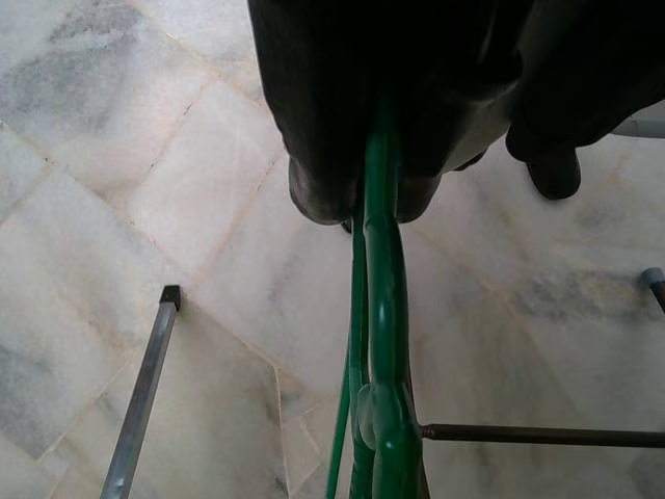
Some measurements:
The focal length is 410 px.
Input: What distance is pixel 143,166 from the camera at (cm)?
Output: 59.5 cm.
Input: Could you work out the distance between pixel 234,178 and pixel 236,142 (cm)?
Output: 5.1 cm.
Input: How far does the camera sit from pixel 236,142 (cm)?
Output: 59.7 cm.
